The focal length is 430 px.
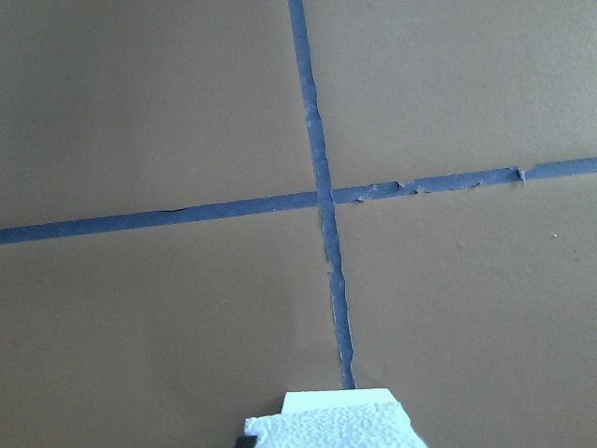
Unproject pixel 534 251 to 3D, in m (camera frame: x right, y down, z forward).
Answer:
(0.149, 0.016, 0.274)

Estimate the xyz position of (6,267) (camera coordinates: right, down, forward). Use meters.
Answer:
(-0.184, 0.026, 0.271)

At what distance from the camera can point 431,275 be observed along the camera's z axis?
27.2 cm

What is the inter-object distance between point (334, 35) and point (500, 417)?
26.6 cm

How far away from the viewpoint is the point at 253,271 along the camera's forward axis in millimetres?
272

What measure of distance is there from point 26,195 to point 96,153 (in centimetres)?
5.2

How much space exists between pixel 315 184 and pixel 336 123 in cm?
4.4

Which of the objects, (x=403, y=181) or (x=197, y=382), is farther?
(x=403, y=181)

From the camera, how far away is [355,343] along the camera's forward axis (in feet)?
0.87

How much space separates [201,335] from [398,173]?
161 millimetres

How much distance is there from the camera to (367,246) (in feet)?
0.90

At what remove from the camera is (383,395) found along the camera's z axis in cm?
25.8

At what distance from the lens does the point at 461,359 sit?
0.864 ft

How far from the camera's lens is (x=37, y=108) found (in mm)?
289

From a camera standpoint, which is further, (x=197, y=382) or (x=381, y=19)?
(x=381, y=19)

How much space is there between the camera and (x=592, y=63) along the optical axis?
0.30 meters

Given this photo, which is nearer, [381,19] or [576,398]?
[576,398]

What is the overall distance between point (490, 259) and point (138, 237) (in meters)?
0.22

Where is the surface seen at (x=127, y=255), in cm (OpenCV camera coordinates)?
(-10.8, 1.8, 27.3)

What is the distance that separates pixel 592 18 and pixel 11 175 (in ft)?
1.34

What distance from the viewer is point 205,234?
275 millimetres
